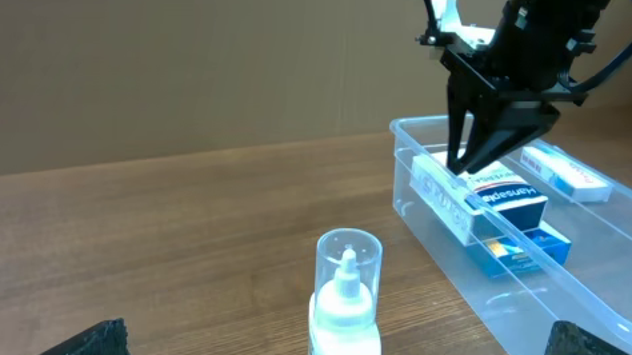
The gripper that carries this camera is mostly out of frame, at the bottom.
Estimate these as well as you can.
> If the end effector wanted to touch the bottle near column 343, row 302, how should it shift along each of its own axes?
right: 0.2 centimeters, down: 5.3 centimeters, forward: 7.5 centimeters
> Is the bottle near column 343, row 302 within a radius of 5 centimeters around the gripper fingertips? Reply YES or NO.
NO
